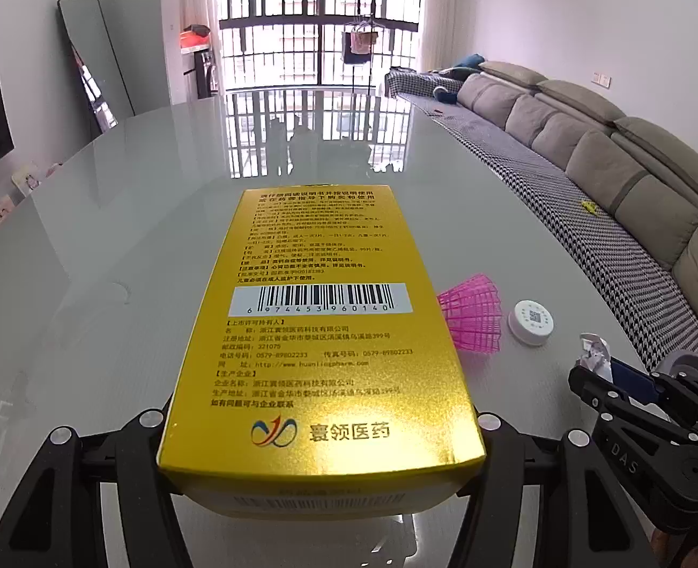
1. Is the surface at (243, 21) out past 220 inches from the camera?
Nope
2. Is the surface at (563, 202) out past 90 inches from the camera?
Nope
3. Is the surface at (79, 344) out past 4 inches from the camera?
Yep
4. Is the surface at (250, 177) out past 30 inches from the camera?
Nope
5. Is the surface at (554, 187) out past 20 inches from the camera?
Yep
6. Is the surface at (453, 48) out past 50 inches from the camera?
Yep
